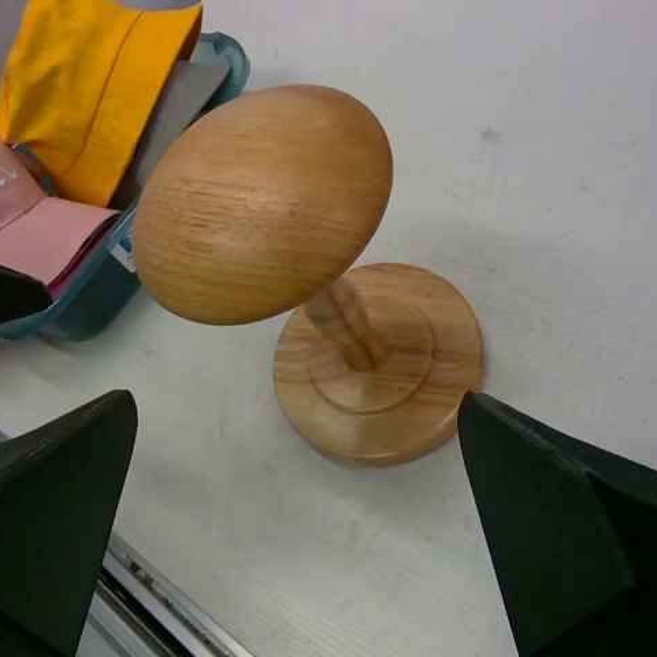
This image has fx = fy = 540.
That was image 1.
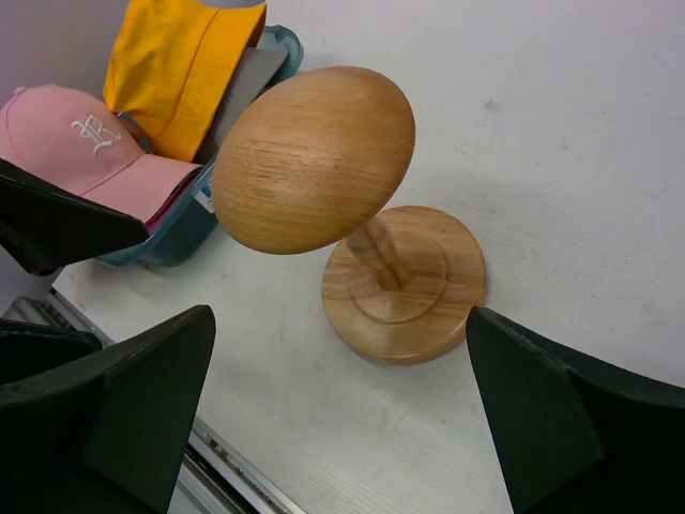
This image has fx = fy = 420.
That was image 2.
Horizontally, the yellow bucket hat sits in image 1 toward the left.
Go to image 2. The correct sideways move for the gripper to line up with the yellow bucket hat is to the left.
